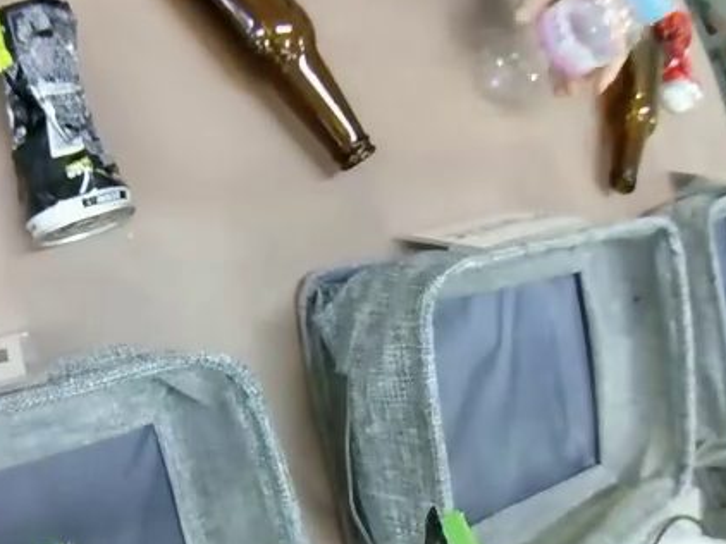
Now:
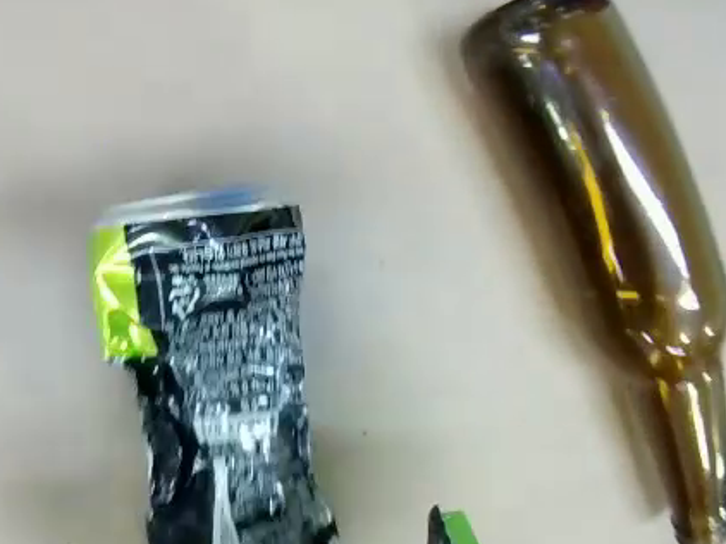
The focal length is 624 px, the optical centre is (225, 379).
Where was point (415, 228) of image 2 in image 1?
[132, 38]
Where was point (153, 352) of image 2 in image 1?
[10, 61]
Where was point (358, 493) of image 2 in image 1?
[128, 169]
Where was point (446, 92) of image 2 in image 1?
out of view
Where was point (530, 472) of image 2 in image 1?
[230, 151]
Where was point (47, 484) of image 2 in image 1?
out of view
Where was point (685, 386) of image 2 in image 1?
[295, 67]
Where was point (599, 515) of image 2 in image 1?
[287, 177]
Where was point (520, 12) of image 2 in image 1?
out of view
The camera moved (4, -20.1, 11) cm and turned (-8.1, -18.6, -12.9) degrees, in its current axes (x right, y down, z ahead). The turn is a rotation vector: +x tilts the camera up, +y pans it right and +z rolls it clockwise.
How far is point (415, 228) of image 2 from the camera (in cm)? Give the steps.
Match in image 1: (132, 38)
Lens distortion: too large to triangulate
Depth by eye ≈ 19.2 cm
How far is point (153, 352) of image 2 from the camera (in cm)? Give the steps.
Match in image 1: (10, 61)
Lens distortion: too large to triangulate
Depth by eye ≈ 14.9 cm
